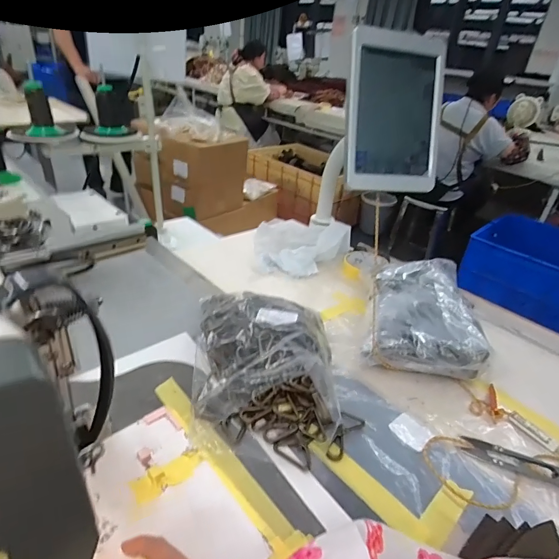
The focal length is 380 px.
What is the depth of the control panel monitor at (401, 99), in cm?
54.4
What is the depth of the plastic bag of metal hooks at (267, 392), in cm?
45.9
